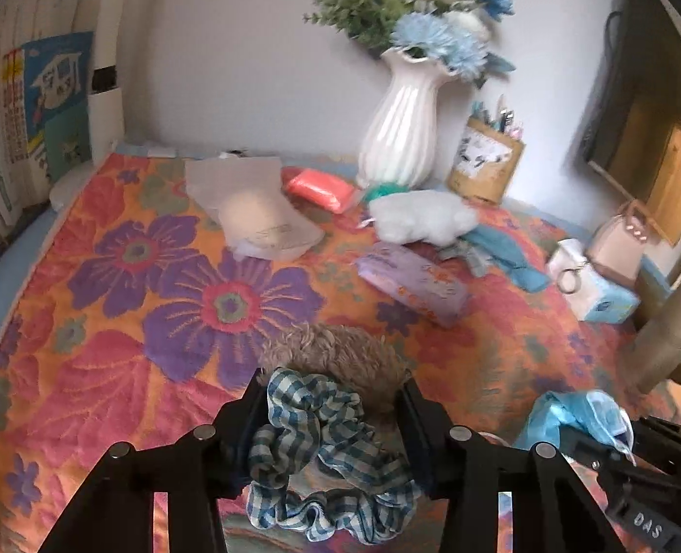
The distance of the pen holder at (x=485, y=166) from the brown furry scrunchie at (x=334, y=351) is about 0.39 m.
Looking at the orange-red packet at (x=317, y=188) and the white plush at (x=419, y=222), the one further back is the orange-red packet.
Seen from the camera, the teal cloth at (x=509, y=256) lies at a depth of 0.28 m.
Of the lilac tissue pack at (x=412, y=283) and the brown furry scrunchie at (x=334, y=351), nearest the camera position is the brown furry scrunchie.
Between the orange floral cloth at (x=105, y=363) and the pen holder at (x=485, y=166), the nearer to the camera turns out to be the orange floral cloth.
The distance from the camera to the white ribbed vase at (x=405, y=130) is 0.28 m.
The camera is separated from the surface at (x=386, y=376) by 0.10 m.
